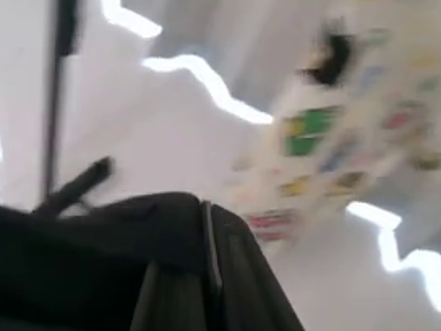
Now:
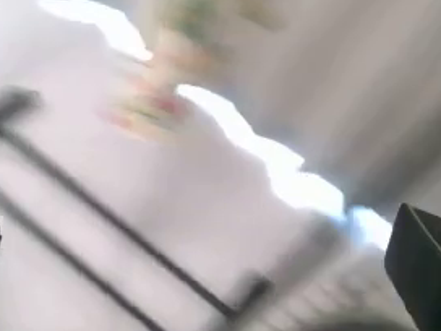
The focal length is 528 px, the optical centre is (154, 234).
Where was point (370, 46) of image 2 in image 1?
out of view
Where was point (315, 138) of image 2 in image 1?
[427, 222]
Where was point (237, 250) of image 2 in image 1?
out of view
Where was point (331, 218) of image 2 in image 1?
out of view
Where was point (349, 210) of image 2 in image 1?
out of view
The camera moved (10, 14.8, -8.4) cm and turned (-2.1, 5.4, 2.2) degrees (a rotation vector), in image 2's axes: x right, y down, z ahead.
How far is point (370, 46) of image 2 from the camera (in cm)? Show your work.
Match in image 1: out of view, so can't triangulate
Estimated depth ~ 110.6 cm
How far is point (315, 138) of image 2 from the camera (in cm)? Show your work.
Match in image 1: (427, 222)
Lens distortion: small
With the camera's turn undone = (427, 222) rotated by (2.1, -5.4, -2.2) degrees = (366, 194)
Parallax in y = 194 - 138 = 56 px
Pixels from centre = 194 - 234 = -40 px
Depth = (focal length * move down - pixels from centre * move ahead) / parallax = (528 * 14.8 - (-40) * (-8.4)) / 56 = (7814.4 - 336) / 56 = 7478.4 / 56 = 133.5 cm
